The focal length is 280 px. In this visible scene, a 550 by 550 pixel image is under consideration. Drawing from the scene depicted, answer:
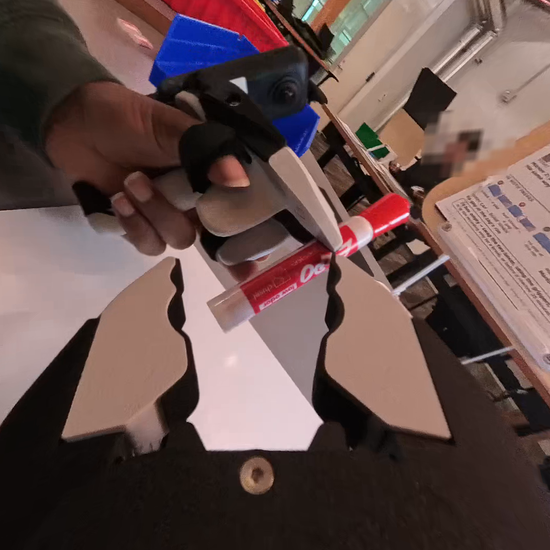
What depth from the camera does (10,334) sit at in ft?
0.468

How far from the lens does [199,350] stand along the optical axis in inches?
8.58

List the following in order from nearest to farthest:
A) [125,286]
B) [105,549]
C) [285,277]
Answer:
[105,549]
[285,277]
[125,286]

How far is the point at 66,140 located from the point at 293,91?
0.162m

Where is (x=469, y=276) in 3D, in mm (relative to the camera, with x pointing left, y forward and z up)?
(-258, 399, -2)

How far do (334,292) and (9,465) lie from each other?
0.093 meters

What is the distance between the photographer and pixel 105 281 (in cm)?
19.5

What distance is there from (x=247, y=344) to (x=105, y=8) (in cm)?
58.3

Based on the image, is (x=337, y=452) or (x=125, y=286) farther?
(x=125, y=286)

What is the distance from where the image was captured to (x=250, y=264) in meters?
0.181

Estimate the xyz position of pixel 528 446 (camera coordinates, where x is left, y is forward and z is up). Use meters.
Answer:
(-1.791, 2.149, -1.218)

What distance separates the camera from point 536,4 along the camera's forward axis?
376.7 cm

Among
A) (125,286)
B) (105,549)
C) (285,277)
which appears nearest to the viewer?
(105,549)

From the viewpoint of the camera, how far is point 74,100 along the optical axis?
0.156 m

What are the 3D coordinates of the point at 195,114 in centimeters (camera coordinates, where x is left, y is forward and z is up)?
(4.8, 16.7, 9.6)

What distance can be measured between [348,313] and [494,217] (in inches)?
16.66

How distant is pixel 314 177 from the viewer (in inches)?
27.76

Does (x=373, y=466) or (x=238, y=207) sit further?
(x=238, y=207)

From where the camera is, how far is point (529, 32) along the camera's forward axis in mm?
3902

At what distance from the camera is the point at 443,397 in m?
0.069

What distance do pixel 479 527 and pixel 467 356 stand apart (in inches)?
83.78

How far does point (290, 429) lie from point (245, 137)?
21.9 cm

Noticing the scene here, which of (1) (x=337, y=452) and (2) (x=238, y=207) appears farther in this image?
(2) (x=238, y=207)
